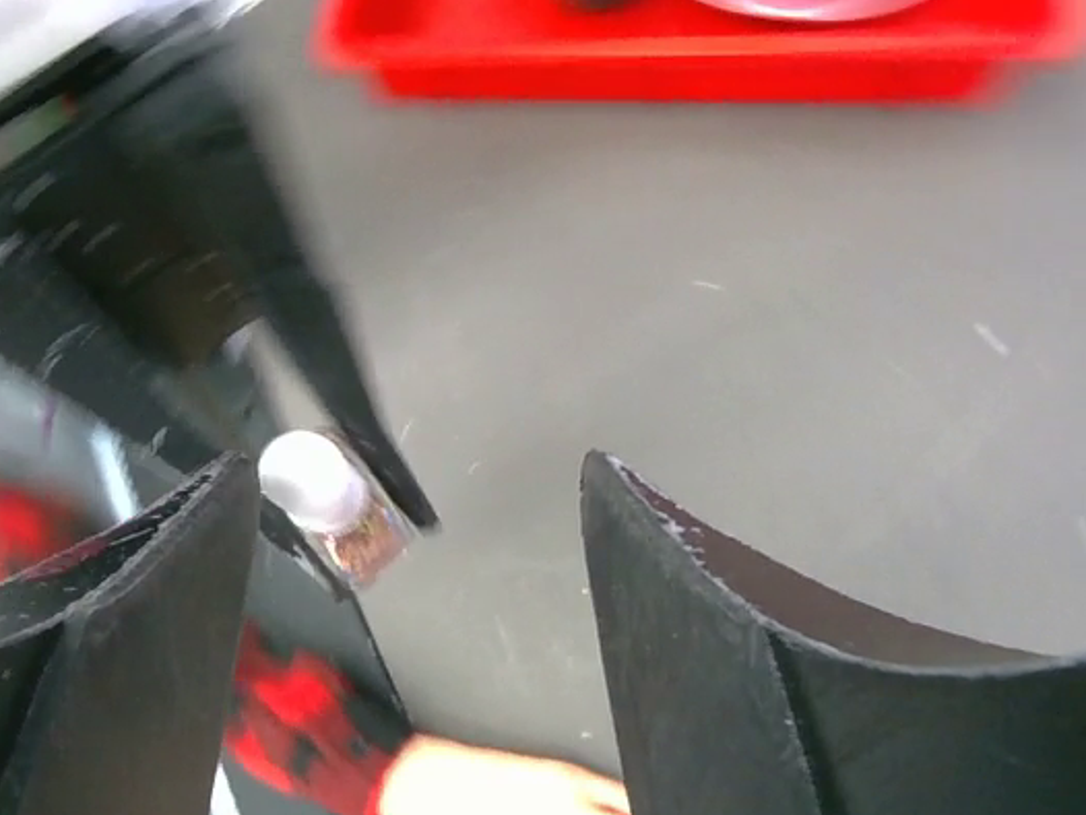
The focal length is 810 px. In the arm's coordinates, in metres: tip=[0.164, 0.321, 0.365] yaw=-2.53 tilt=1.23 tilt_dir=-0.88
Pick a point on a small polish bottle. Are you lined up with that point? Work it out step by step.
Small polish bottle: at (329, 496)
Where the gripper would land if lowered vertically: (560, 592)
Gap right in the image ≈ -0.021 m
Gap up in the image ≈ -0.002 m
Image right, in the arm's axes = (cos(yaw), sin(yaw)) = (cos(-2.53), sin(-2.53)) = (-0.819, -0.574)
Image up, in the arm's axes = (-sin(yaw), cos(yaw)) = (0.574, -0.819)
Move = gap right · image right + gap up · image up = -0.021 · (-0.819, -0.574) + (-0.002) · (0.574, -0.819) = (0.016, 0.014) m
Target = tip + move = (0.164, 0.321) + (0.016, 0.014) = (0.180, 0.335) m
Length of the move = √(0.016² + 0.014²) = 0.021 m
Lined up (within 0.02 m)? 0.021 ≥ 0.02, so no
